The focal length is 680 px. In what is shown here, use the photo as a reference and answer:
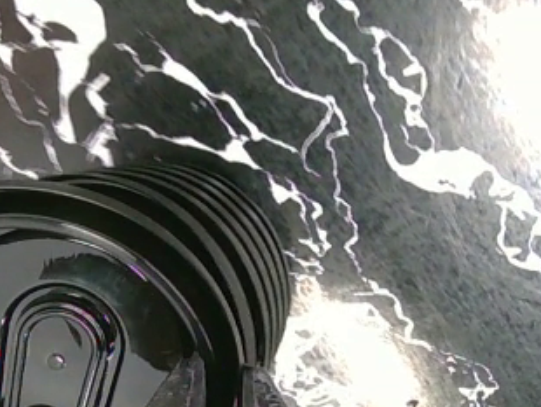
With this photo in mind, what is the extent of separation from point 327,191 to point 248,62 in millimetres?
51

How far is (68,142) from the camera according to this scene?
9.68 inches

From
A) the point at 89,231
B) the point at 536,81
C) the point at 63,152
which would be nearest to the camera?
the point at 89,231

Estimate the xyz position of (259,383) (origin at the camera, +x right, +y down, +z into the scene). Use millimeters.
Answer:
(-2, 35, 130)

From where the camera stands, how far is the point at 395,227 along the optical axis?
23.8cm

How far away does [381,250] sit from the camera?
240 mm

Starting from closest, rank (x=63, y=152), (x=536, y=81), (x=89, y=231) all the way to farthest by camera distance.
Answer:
1. (x=89, y=231)
2. (x=536, y=81)
3. (x=63, y=152)

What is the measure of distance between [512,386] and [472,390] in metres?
0.01

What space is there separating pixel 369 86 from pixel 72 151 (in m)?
0.11

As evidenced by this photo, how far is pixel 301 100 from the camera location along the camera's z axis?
23.5cm

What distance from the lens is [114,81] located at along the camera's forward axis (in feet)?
0.79

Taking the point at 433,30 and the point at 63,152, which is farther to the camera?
the point at 63,152

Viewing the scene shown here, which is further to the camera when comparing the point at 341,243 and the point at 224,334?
the point at 341,243

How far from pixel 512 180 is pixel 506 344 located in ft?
0.19

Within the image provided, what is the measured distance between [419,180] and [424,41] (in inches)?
1.75

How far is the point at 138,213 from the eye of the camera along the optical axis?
0.14 metres

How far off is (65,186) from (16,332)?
37mm

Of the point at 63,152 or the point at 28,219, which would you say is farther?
the point at 63,152

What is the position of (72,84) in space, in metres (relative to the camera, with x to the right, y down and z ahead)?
(-0.070, -0.041, 0.242)

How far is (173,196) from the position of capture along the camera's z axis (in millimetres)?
174

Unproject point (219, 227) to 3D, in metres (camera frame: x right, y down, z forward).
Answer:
(-0.013, 0.007, 0.175)

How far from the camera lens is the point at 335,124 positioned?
23.5cm

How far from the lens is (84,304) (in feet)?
0.48
